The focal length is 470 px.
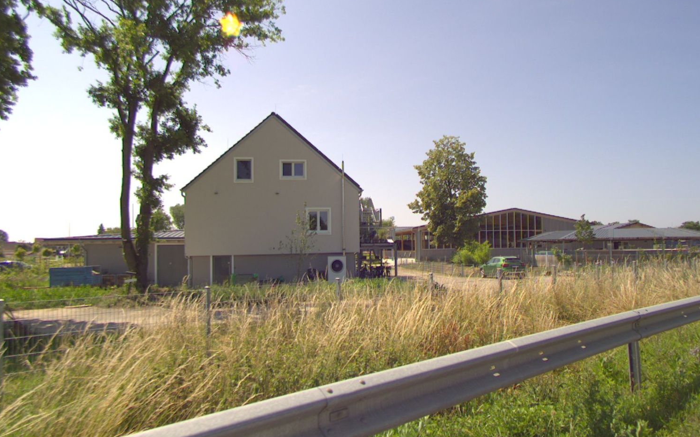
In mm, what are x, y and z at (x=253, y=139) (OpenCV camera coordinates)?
(-6044, -4738, 29200)

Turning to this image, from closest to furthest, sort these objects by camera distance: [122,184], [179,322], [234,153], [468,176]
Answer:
[179,322], [122,184], [234,153], [468,176]

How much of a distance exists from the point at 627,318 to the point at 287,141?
921 inches

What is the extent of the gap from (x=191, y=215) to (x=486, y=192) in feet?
121

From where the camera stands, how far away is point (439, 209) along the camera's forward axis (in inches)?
2104

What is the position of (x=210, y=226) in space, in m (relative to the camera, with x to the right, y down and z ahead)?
(-8.58, 0.48, 28.57)

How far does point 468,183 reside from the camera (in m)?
56.7

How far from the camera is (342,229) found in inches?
1165

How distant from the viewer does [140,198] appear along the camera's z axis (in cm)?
2115

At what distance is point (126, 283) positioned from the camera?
2012 cm

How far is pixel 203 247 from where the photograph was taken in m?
28.5

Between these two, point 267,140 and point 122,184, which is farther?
point 267,140

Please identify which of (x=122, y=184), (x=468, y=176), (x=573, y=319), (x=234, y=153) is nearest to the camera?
(x=573, y=319)

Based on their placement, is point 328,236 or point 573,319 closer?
point 573,319

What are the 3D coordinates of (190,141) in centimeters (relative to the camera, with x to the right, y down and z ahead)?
(-794, -367, 2329)

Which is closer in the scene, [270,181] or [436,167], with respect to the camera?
[270,181]

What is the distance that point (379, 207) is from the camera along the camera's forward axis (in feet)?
118

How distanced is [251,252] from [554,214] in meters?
56.3

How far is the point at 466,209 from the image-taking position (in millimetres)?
52127

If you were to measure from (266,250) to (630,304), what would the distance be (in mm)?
21875

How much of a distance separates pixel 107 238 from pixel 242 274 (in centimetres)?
846

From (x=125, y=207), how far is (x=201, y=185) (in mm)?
7613

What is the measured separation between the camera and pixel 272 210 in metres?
29.1
